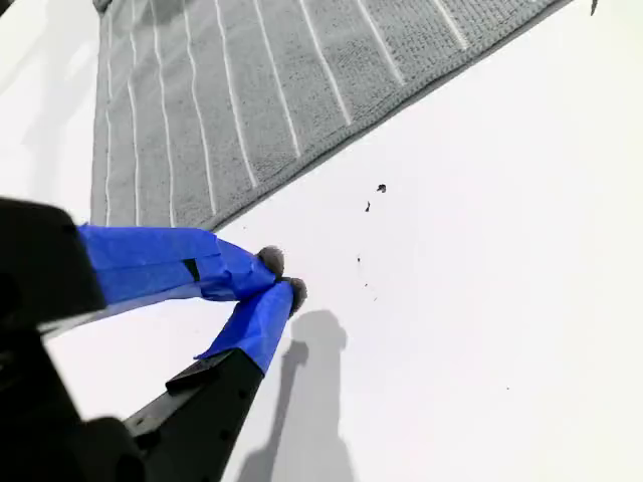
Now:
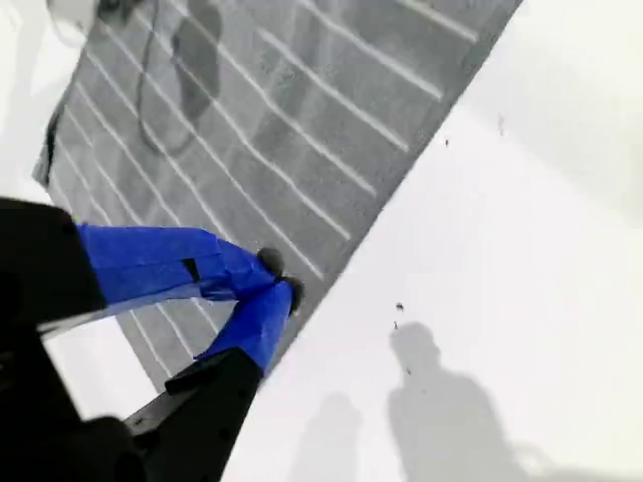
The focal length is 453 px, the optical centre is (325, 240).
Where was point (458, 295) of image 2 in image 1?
[450, 186]
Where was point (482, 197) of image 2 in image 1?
[531, 68]
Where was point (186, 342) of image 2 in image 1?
[139, 188]
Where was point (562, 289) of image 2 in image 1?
[589, 198]
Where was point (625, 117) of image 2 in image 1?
out of view
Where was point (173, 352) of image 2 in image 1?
[123, 196]
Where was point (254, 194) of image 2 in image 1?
[273, 42]
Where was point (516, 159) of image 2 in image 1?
[595, 24]
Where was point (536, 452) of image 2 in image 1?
[465, 401]
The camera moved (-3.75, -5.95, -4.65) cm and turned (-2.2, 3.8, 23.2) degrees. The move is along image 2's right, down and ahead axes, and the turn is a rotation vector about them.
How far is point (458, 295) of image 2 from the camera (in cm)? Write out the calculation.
Same point in image 1: (450, 186)
Lens distortion: small
With the camera's turn undone = (450, 186) rotated by (2.2, -3.8, -23.2) degrees = (385, 131)
Disparity in y = 131 − 295 = -164 px
Pixels from centre = 131 − 240 = -109 px
Depth = (focal length × move down − pixels from centre × move ahead) / disparity = (453 × (-5.95) − (-109) × (-4.65)) / (-164) = (-2695.35 − 506.85) / (-164) = -3202.2 / (-164) = 19.5 cm
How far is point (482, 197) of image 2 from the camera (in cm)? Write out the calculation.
Same point in image 1: (531, 68)
Lens distortion: small
With the camera's turn undone = (531, 68) rotated by (2.2, -3.8, -23.2) degrees = (413, -9)
Disparity in y = -9 − 197 = -206 px
Pixels from centre = -9 − 240 = -249 px
Depth = (focal length × move down − pixels from centre × move ahead) / disparity = (453 × (-5.95) − (-249) × (-4.65)) / (-206) = (-2695.35 − 1157.85) / (-206) = -3853.2 / (-206) = 18.7 cm
